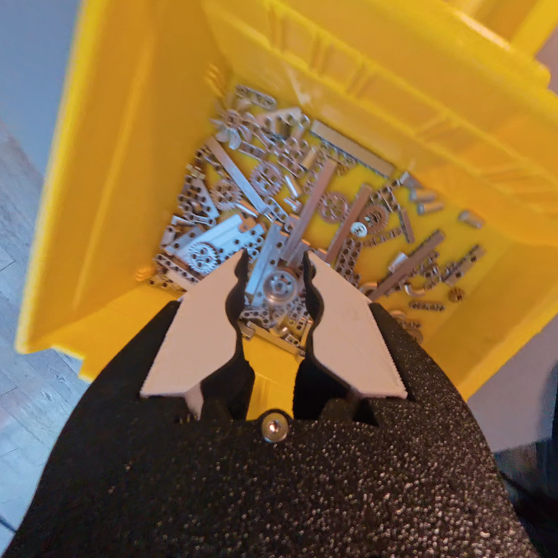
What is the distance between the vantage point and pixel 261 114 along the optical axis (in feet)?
0.55

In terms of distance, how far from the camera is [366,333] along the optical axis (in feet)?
0.27

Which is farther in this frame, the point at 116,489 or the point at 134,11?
the point at 134,11

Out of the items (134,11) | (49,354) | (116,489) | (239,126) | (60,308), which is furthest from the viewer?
(49,354)

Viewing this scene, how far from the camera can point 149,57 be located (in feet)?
0.35

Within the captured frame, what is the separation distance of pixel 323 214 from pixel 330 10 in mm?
111

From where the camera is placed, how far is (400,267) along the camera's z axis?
0.19m

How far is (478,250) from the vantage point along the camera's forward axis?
18.9 cm

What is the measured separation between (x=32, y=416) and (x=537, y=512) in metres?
2.40

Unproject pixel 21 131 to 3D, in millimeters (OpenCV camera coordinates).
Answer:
(-205, -117, 186)

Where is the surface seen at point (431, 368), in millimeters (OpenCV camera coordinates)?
(45, 27, 70)

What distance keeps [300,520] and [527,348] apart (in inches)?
11.80

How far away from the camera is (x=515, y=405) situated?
245mm

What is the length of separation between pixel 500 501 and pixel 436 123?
0.14m

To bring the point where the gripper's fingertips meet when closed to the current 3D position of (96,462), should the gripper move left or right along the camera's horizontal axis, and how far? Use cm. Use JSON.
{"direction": "left", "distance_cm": 3.9}

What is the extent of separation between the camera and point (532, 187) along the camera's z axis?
12.4 centimetres

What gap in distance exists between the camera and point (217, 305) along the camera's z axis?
0.09 metres

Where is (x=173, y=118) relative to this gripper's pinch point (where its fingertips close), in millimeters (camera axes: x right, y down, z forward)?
(-64, -83, -11)

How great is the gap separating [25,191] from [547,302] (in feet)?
4.38

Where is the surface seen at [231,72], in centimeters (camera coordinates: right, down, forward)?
(-3.4, -14.5, 16.4)

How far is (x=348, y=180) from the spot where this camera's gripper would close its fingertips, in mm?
89

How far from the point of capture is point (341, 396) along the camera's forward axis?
0.219 ft

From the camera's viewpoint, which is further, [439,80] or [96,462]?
[439,80]

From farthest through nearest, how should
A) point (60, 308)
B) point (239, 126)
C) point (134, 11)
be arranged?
point (239, 126)
point (60, 308)
point (134, 11)

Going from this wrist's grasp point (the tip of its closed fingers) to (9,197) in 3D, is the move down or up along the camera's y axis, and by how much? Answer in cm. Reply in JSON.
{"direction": "up", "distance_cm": 28.3}

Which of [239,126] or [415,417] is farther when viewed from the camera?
[239,126]
